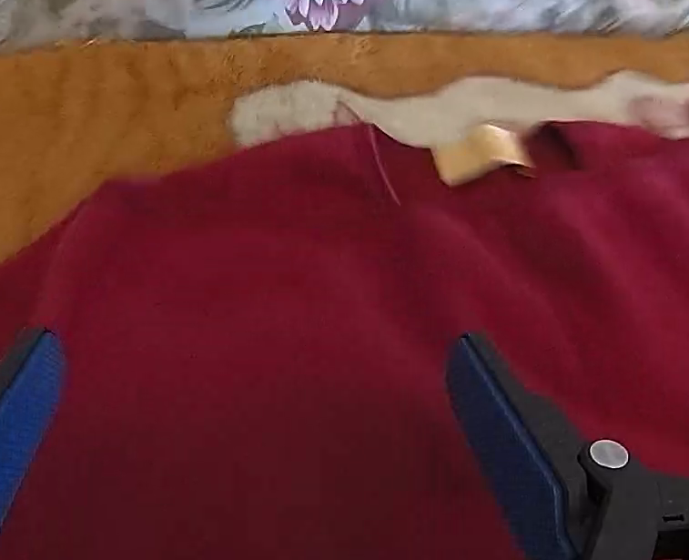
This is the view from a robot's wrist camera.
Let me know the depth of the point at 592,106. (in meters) 0.293 metres
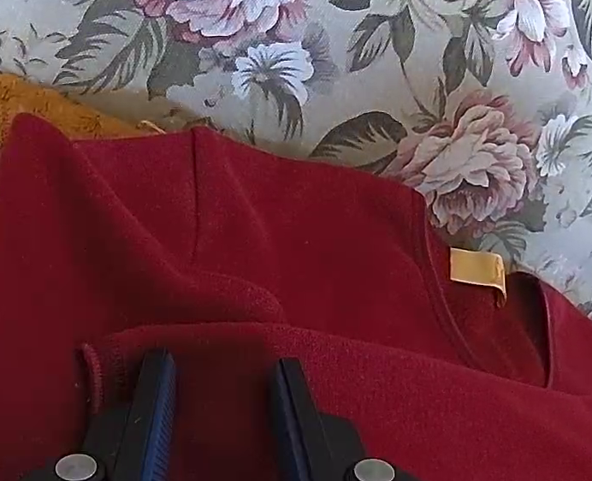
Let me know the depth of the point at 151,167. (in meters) 0.165 metres
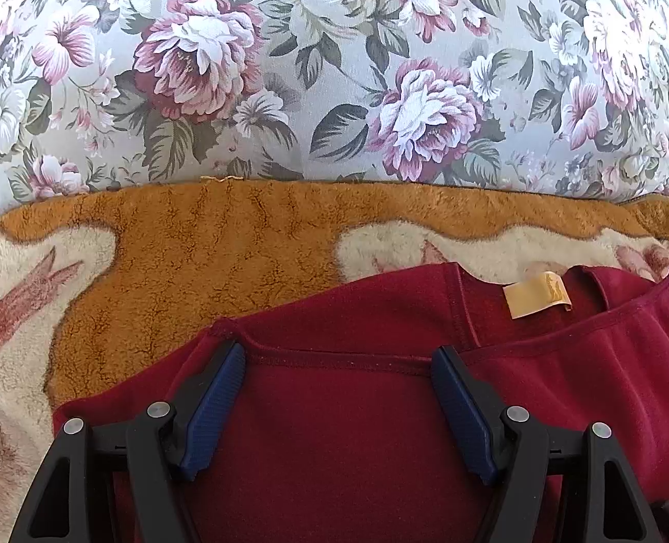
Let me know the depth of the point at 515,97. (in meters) 0.182 metres
